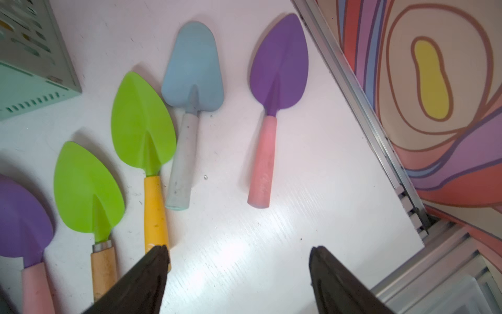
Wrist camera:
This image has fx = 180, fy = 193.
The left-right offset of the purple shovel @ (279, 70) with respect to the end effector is 5 cm to the right.
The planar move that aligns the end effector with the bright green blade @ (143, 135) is 12 cm to the left and 1 cm up.
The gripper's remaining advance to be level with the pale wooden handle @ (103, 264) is 7 cm.
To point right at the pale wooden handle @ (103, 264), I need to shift 16 cm to the left and 11 cm down.
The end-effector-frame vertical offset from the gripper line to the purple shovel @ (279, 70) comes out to 8 cm up.
